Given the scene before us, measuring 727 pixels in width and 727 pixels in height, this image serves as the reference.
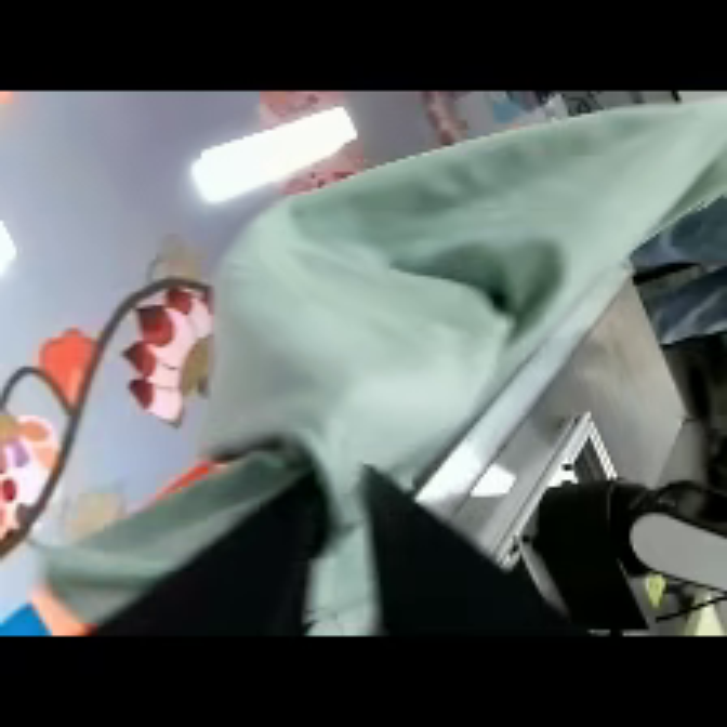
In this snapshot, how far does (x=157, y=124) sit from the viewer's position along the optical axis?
558mm

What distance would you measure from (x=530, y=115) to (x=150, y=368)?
0.728 meters

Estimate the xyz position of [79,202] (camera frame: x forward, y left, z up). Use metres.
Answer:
(0.496, 0.165, 0.110)

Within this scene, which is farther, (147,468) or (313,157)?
(313,157)

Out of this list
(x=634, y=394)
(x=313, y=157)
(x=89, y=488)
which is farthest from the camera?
(x=634, y=394)

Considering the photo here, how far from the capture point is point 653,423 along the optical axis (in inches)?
42.85

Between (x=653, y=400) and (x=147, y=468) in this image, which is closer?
(x=147, y=468)

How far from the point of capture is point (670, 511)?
66.7 cm

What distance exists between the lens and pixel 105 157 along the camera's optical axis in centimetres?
51.7

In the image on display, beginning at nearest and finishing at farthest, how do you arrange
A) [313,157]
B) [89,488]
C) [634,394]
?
[89,488], [313,157], [634,394]

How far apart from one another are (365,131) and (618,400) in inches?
19.80

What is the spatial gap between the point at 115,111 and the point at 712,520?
1.880 feet

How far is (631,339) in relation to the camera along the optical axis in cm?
108.8

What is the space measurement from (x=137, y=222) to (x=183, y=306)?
0.064 meters

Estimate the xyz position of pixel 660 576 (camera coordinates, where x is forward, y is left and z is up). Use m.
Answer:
(0.690, -0.285, -0.178)

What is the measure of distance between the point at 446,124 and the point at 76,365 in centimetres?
55.1

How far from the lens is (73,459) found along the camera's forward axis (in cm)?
45.1

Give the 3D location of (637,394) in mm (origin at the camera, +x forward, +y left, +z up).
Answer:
(1064, -408, -25)

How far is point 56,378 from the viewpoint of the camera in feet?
1.502

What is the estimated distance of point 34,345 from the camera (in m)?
0.454

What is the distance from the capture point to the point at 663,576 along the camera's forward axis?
0.684m

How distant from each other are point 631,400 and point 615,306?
0.434 feet

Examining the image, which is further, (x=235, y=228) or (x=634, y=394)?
(x=634, y=394)
